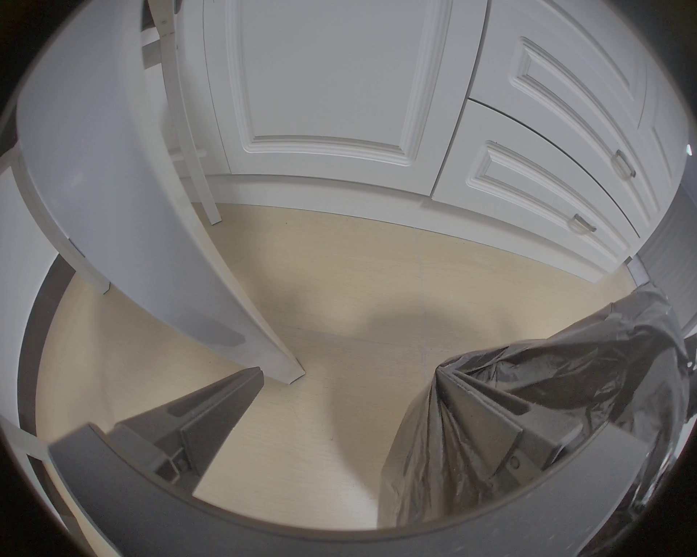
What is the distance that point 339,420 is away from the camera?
0.185m

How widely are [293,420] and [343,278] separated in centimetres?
21.2

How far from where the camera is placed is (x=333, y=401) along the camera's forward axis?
19.9 centimetres

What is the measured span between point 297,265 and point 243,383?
0.247 metres

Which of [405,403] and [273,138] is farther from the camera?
[273,138]

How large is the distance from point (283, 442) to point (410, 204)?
0.423 metres

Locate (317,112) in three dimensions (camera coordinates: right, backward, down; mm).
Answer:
(-44, -226, -253)

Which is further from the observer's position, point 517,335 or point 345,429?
point 517,335

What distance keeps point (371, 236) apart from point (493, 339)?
0.945ft

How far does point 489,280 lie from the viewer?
0.324m

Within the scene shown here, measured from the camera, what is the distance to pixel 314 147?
10.80 inches

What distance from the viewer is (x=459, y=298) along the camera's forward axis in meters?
0.295

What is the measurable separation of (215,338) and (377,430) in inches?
8.26

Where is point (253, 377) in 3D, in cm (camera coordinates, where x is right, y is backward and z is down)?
(-5.0, -8.8, 5.3)

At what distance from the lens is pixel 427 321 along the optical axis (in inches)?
10.57

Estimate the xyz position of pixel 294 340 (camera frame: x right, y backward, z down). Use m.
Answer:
(-0.070, -0.239, 0.082)

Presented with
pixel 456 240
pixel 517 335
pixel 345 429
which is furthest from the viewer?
pixel 456 240

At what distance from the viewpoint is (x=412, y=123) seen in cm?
21.8

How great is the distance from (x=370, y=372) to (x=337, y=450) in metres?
0.101

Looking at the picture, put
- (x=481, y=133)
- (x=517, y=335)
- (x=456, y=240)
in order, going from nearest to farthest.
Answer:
(x=481, y=133), (x=517, y=335), (x=456, y=240)

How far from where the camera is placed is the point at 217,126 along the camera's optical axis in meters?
0.239

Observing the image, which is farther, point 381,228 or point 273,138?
point 381,228

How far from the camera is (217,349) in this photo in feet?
0.238
